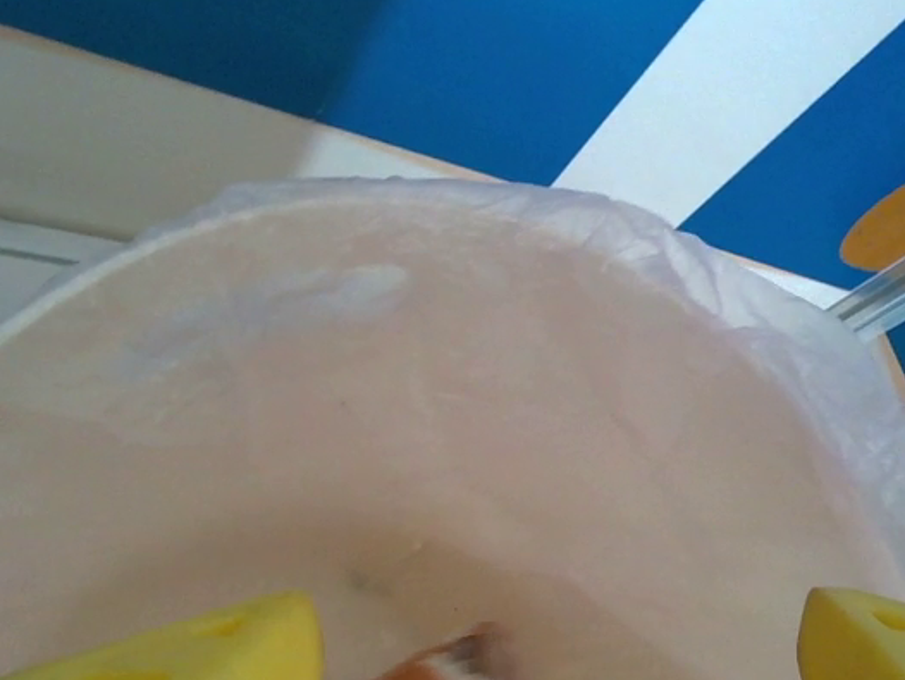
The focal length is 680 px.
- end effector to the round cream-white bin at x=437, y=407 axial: 0.17 metres
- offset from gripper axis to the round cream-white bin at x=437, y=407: left 0.05 metres, down 0.06 metres
